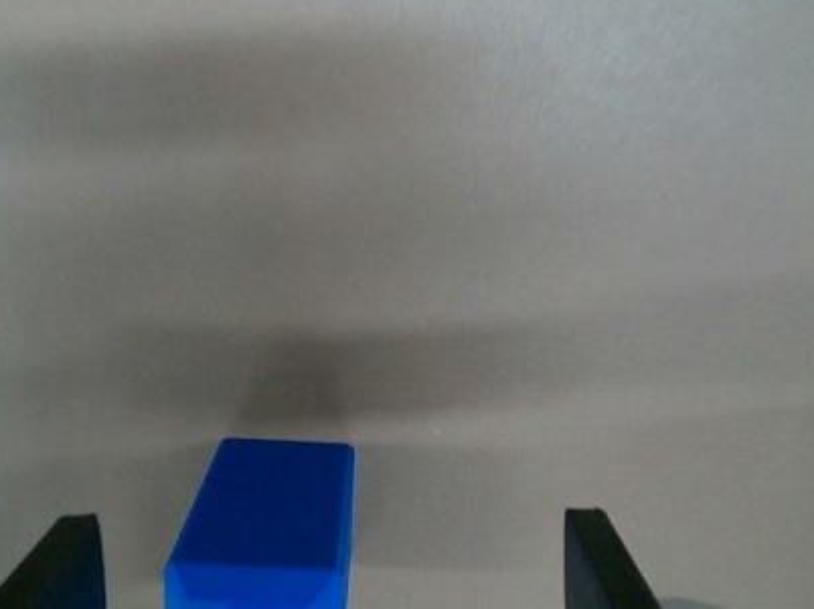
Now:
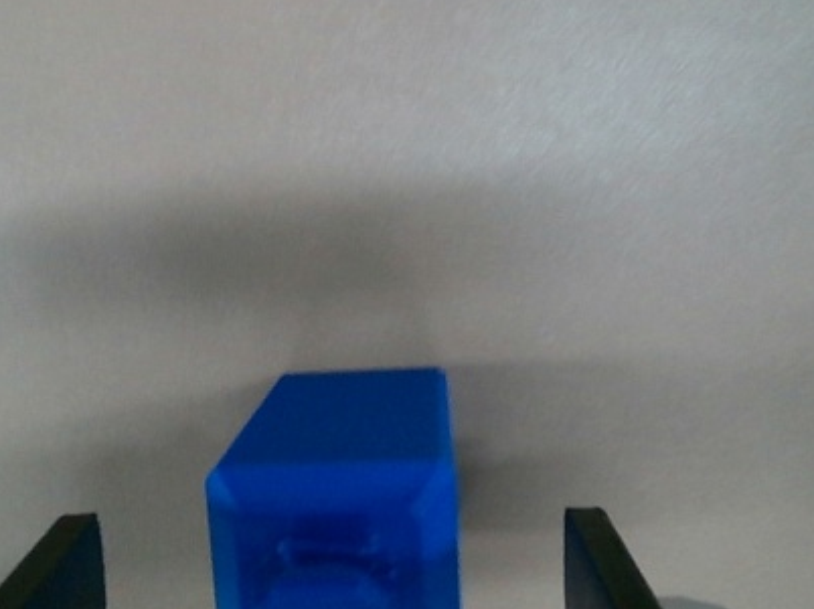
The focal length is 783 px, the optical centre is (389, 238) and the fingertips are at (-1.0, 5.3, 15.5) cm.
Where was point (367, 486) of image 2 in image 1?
[280, 588]
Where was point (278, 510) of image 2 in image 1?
[215, 599]
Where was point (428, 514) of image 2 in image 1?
out of view
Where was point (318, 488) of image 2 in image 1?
[245, 586]
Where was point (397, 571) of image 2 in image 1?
out of view
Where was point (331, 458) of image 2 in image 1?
[255, 561]
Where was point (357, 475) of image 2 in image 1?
[273, 579]
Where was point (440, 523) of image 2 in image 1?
out of view
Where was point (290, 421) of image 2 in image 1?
[227, 510]
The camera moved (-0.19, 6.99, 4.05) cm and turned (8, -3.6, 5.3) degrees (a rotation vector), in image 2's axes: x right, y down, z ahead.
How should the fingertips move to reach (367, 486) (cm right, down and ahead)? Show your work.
Same point in image 1: (280, 588)
Lens distortion: small
Corrected for the turn = (280, 588) rotated by (-8, 3.6, -5.3) degrees = (364, 733)
Disparity in y = 733 - 486 = 247 px
Pixels from centre = 733 - 238 = 495 px
Depth = (focal length * move down - pixels from centre * move ahead) / disparity = (783 * 6.99 - 495 * 4.05) / 247 = (5473.17 - 2004.75) / 247 = 3468.42 / 247 = 14.0 cm
Right of the camera = (x - centre x) * depth / focal length = (367 - 389) * 14.0 / 783 = -0.4 cm
Down from the camera = (y - centre y) * depth / focal length = (486 - 238) * 14.0 / 783 = 4.4 cm
From the fingertips = (right, down, depth) - fingertips = (-0.4, 4.4, 14.0) - (-1.0, 5.3, 15.5) = (0.6, -0.9, -1.5) cm
Between the fingers? maybe
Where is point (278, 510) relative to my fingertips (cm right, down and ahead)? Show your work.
Same point in image 1: (215, 599)
Lens distortion: small
Corrected for the turn = (215, 599) rotated by (-8, 3.6, -5.3) degrees = (296, 750)
Disparity in y = 750 - 510 = 240 px
Pixels from centre = 750 - 238 = 512 px
Depth = (focal length * move down - pixels from centre * move ahead) / disparity = (783 * 6.99 - 512 * 4.05) / 240 = (5473.17 - 2073.6) / 240 = 3399.57 / 240 = 14.2 cm
Right of the camera = (x - centre x) * depth / focal length = (278 - 389) * 14.2 / 783 = -2.0 cm
Down from the camera = (y - centre y) * depth / focal length = (510 - 238) * 14.2 / 783 = 4.9 cm
From the fingertips = (right, down, depth) - fingertips = (-2.0, 4.9, 14.2) - (-1.0, 5.3, 15.5) = (-1.0, -0.4, -1.3) cm
Between the fingers? yes
